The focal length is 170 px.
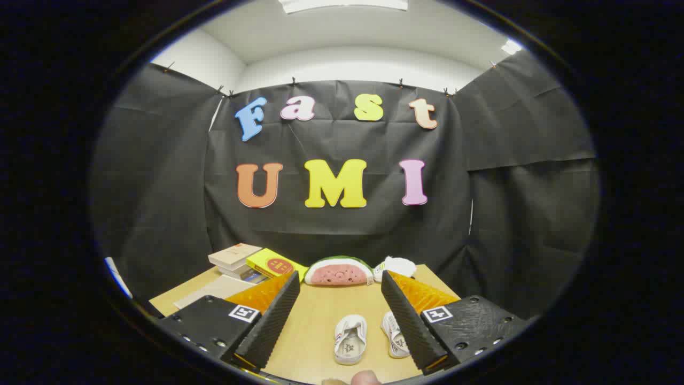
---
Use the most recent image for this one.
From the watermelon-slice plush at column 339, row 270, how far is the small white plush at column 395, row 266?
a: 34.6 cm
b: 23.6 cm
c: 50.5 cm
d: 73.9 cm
b
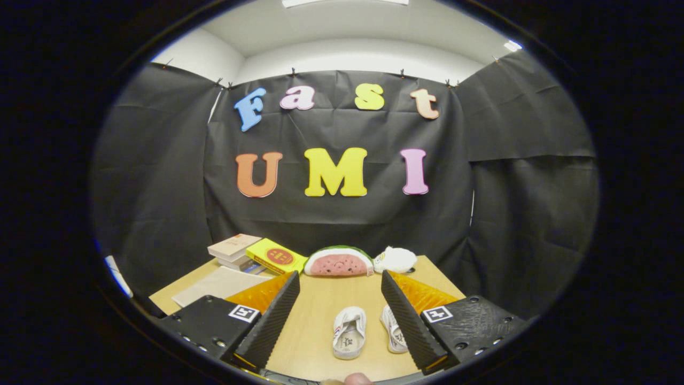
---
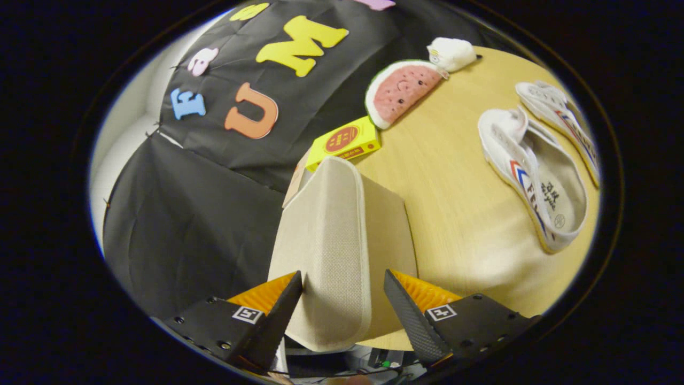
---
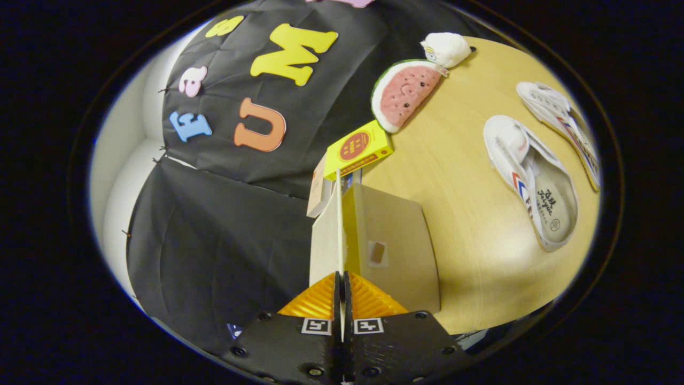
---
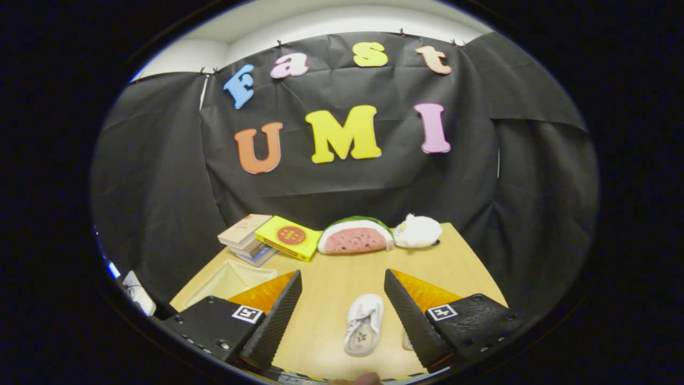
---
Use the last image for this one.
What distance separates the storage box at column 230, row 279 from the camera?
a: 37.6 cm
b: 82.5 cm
a
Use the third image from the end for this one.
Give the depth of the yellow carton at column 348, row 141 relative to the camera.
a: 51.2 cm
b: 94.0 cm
a
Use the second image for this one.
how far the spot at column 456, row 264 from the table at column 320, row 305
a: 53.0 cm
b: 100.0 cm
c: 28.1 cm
b
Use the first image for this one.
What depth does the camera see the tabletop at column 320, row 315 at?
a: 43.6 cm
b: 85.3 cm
a
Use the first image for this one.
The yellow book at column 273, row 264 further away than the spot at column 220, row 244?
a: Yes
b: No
b
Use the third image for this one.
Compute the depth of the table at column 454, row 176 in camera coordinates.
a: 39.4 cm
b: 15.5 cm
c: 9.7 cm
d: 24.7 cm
d
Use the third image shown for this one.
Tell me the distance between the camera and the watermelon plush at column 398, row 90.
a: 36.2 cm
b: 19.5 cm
a
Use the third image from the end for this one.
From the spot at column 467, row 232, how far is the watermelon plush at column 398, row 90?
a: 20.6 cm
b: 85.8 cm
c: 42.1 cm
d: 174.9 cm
c
